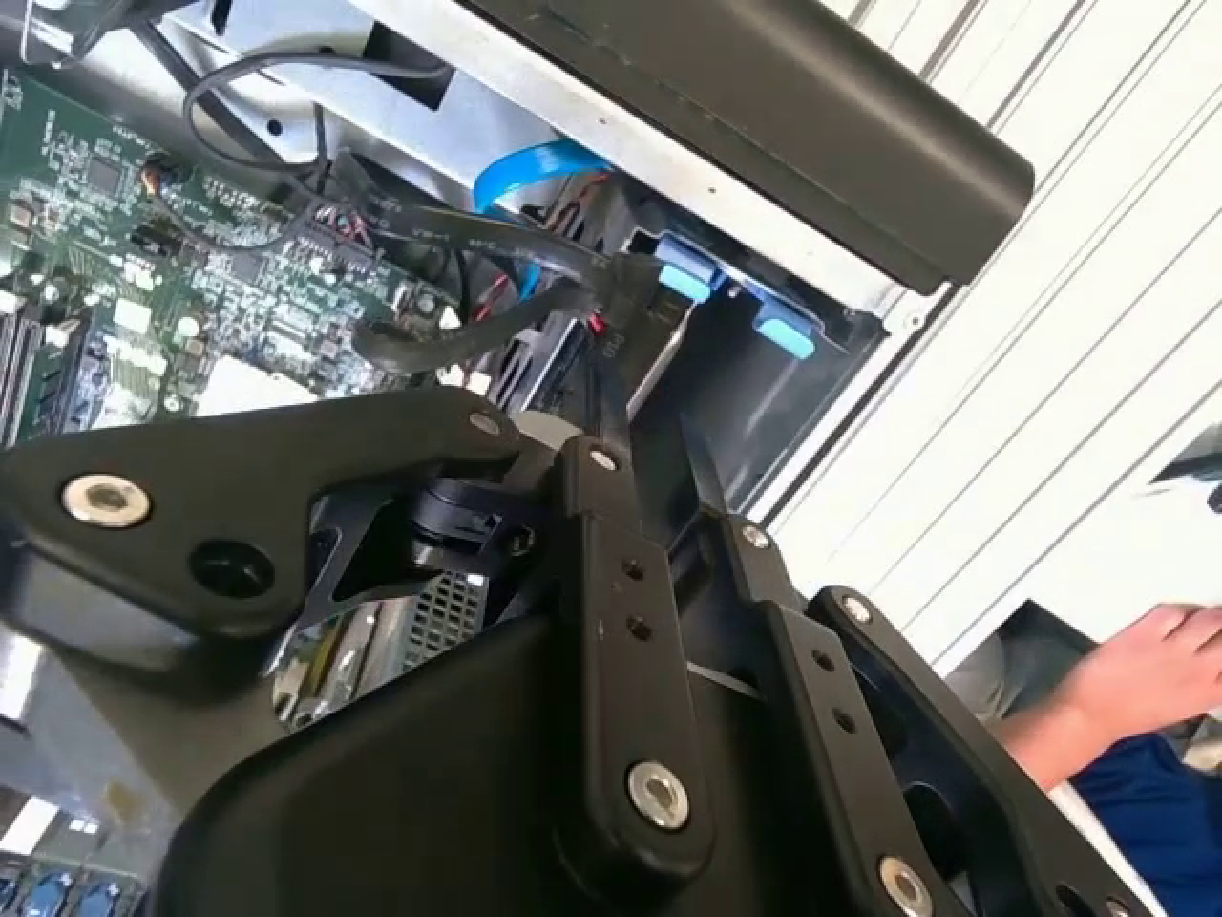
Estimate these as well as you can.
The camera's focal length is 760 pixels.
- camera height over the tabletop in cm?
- The camera is at 33.5 centimeters.
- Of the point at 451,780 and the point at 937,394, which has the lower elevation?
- It's the point at 937,394.
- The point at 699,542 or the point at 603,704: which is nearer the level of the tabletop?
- The point at 699,542 is lower.
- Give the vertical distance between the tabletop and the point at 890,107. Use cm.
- Its height is 16.1 centimeters.
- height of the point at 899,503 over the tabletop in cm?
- It's 0.0 centimeters up.
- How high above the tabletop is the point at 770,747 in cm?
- Its height is 28.1 centimeters.
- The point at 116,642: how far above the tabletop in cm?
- It's 28.7 centimeters up.
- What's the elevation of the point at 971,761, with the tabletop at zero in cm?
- It's 27.9 centimeters up.
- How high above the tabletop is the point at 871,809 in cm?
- It's 29.2 centimeters up.
